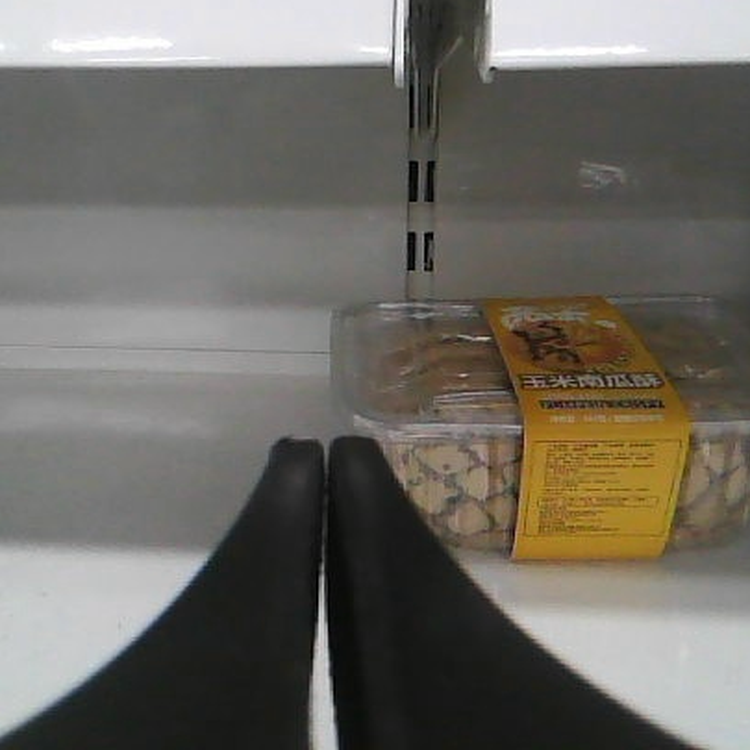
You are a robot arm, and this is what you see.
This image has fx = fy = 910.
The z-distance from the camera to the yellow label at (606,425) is 42 cm.
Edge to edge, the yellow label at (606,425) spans 7 cm.
